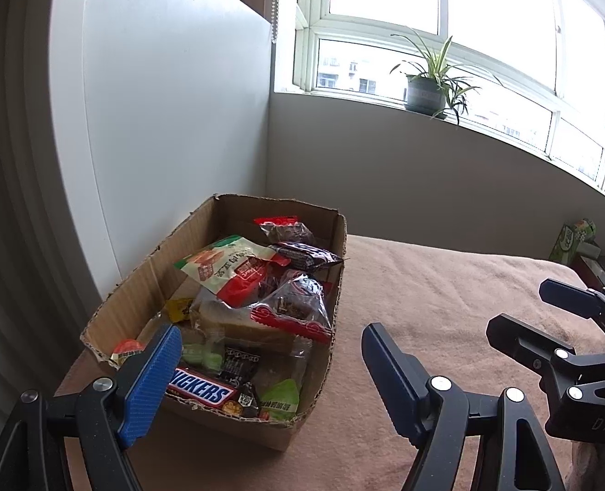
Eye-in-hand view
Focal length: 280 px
The range from the camera to the white panel @ column 167, row 107 is 272 mm.
The camera is separated from the spot at column 418, row 215 by 805 mm.
From where the picture was taken, the dark wrapper @ column 306, row 255 is about 239 mm away.
The distance from the white panel @ column 167, row 107 to the red toothed seal @ column 290, row 324 is 274 mm.
Between the red toothed seal @ column 290, row 324 and the spot at column 398, row 180, the object deeper in the scene is the spot at column 398, row 180.
Of the spot at column 259, row 475 and the spot at column 464, row 425, the one nearer the lens is the spot at column 464, row 425.
